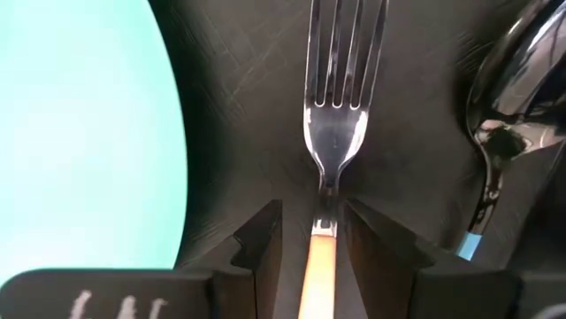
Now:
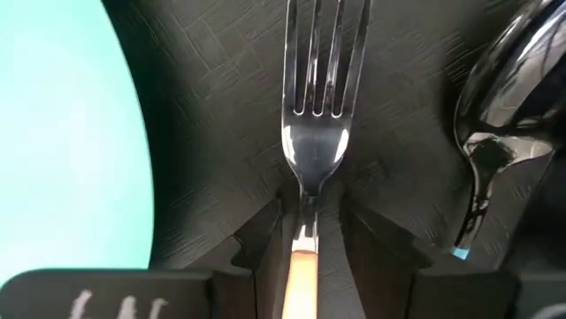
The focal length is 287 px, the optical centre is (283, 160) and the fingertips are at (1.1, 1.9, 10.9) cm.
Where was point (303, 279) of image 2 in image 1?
[322, 265]
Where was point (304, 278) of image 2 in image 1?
[323, 265]
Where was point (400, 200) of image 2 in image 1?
[415, 189]
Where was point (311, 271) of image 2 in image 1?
[330, 257]
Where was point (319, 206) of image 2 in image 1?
[338, 194]
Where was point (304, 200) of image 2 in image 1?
[323, 189]
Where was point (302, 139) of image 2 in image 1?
[322, 129]
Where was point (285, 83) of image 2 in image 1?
[307, 75]
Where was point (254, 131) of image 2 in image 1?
[278, 123]
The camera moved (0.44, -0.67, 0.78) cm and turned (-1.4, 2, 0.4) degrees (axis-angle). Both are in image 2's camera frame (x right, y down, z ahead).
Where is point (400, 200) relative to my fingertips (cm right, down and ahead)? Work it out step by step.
Match in image 1: (415, 189)
Lens distortion: small
Corrected for the turn = (415, 189) rotated by (1.4, -2, -0.4) degrees = (403, 181)
Parallax in y = 181 - 200 = -19 px
Pixels from centre = 181 - 160 = 21 px
Depth = (focal length × move down - pixels from centre × move ahead) / parallax = (287 × (-0.67) - 21 × 0.78) / (-19) = (-192.29 - 16.38) / (-19) = -208.67 / (-19) = 11.0 cm
Right of the camera = (x - centre x) × depth / focal length = (400 - 283) × 11.0 / 287 = 4.5 cm
Down from the camera = (y - centre y) × depth / focal length = (200 - 160) × 11.0 / 287 = 1.5 cm
From the fingertips = (right, down, depth) - fingertips = (4.5, 1.5, 11.0) - (1.1, 1.9, 10.9) = (3.4, -0.4, 0.1) cm
If I closed now, would that point be between the fingertips? maybe
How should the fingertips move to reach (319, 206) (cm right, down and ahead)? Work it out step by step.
Match in image 1: (338, 194)
Lens distortion: small
Corrected for the turn = (338, 194) rotated by (1.4, -2, -0.4) degrees = (328, 186)
Parallax in y = 186 - 206 = -20 px
Pixels from centre = 186 - 160 = 26 px
Depth = (focal length × move down - pixels from centre × move ahead) / parallax = (287 × (-0.67) - 26 × 0.78) / (-20) = (-192.29 - 20.28) / (-20) = -212.57 / (-20) = 10.6 cm
Right of the camera = (x - centre x) × depth / focal length = (319 - 283) × 10.6 / 287 = 1.3 cm
Down from the camera = (y - centre y) × depth / focal length = (206 - 160) × 10.6 / 287 = 1.7 cm
From the fingertips = (right, down, depth) - fingertips = (1.3, 1.7, 10.6) - (1.1, 1.9, 10.9) = (0.2, -0.2, -0.3) cm
If I closed now, would that point be between the fingertips? yes
